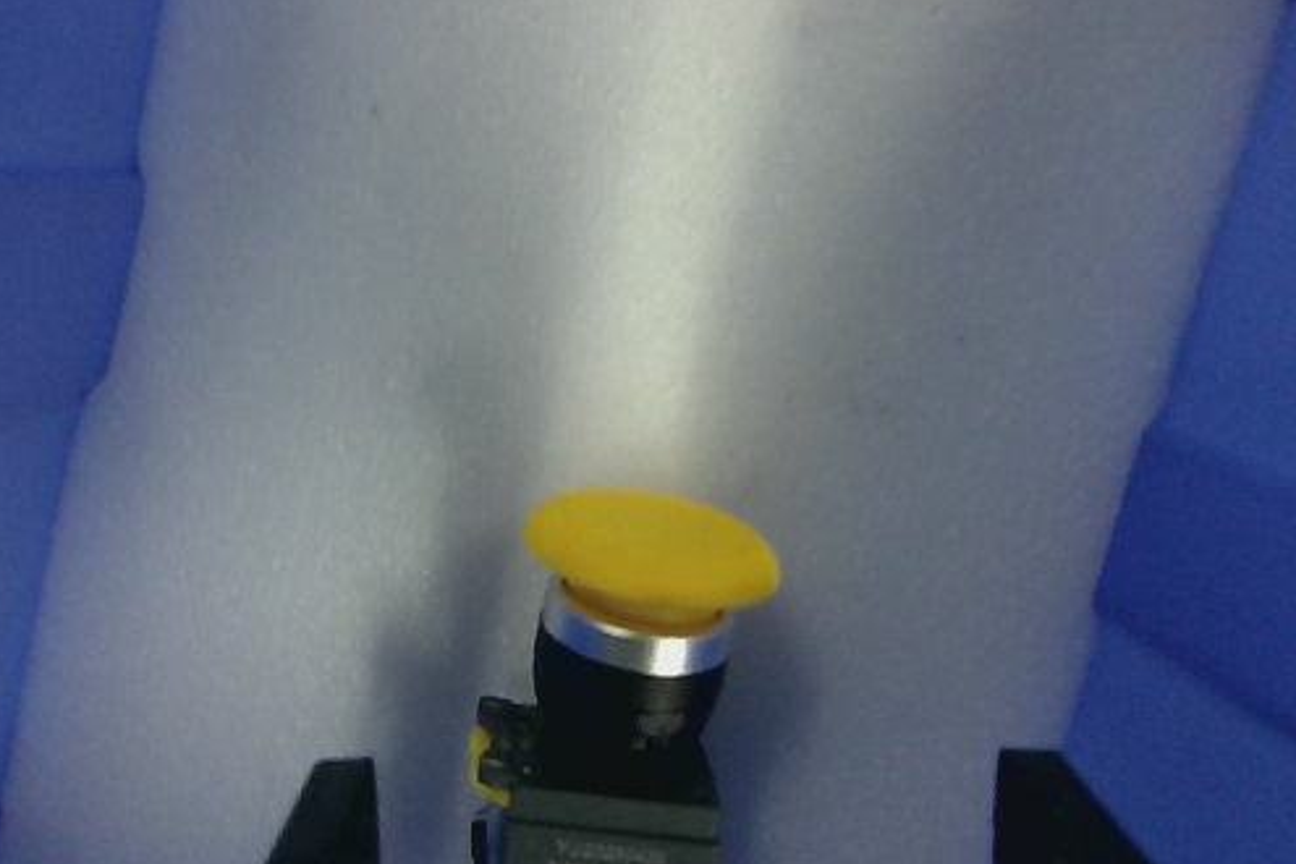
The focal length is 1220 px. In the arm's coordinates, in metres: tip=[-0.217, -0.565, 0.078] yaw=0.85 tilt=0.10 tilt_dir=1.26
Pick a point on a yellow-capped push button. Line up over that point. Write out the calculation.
Yellow-capped push button: pixel (640, 702)
Where the gripper would land: (660, 741)
Gap right in the picture ~ -0.003 m
Gap up in the picture ~ 0.007 m
Picture right, in the arm's axes = (cos(yaw), sin(yaw)) = (cos(0.85), sin(0.85)) = (0.660, 0.751)
Picture up, in the arm's axes = (-sin(yaw), cos(yaw)) = (-0.751, 0.660)
Move = gap right * picture right + gap up * picture up = -0.003 * (0.660, 0.751) + 0.007 * (-0.751, 0.660) = (-0.007, 0.002) m
Target = tip + move = (-0.217, -0.565) + (-0.007, 0.002) = (-0.224, -0.563) m
Length of the move = sqrt((-0.007)**2 + 0.002**2) = 0.007 m
Lined up before moving (within 0.02 m)? 0.007 < 0.02, so yes
